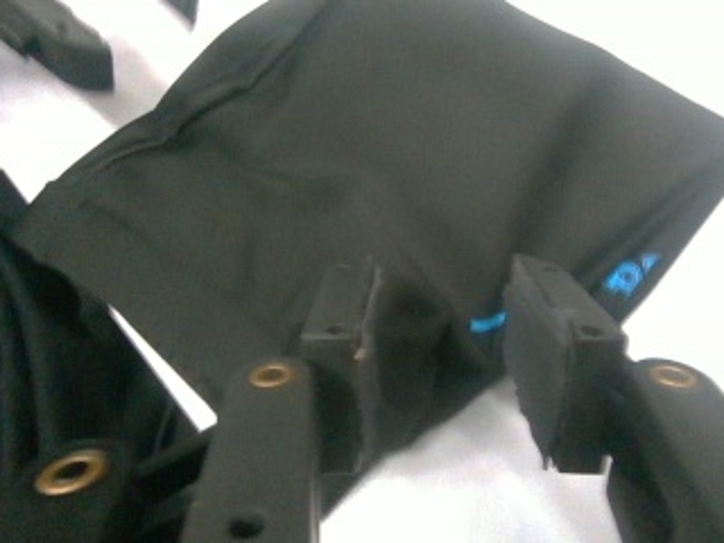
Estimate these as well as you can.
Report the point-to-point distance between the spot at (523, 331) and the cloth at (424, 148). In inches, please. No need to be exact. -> Approximately 4 inches
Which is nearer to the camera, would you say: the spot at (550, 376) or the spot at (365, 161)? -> The spot at (550, 376)
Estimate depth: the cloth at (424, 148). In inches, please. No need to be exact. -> Approximately 7 inches
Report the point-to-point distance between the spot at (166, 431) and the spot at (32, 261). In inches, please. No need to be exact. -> Approximately 5 inches
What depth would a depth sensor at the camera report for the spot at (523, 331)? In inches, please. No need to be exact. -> Approximately 4 inches
